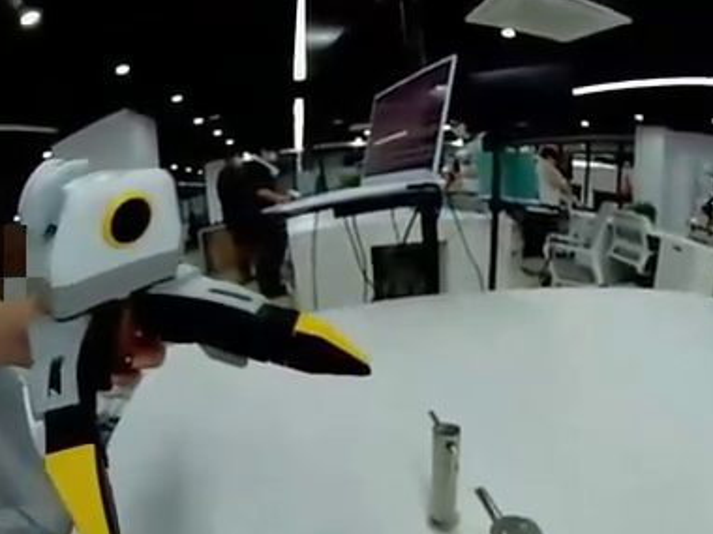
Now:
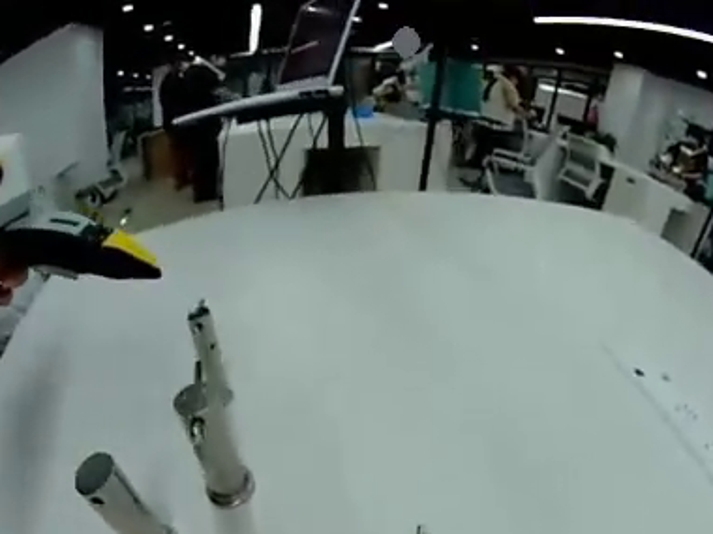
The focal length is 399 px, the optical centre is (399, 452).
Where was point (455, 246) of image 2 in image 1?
[593, 347]
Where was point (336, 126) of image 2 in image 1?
[430, 221]
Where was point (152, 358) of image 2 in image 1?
[335, 471]
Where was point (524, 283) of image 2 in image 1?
[666, 381]
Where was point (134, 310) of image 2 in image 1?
[284, 411]
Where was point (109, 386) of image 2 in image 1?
[286, 501]
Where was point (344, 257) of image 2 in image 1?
[501, 362]
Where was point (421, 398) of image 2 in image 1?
[640, 509]
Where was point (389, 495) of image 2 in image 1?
out of view
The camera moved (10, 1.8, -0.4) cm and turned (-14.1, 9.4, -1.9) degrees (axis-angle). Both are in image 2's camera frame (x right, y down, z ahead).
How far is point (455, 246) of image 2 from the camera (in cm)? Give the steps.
Same point in image 1: (593, 347)
Lens distortion: too large to triangulate
Depth ≈ 40.8 cm
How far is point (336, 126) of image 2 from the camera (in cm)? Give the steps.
Same point in image 1: (430, 221)
Lens distortion: too large to triangulate
Depth ≈ 59.5 cm
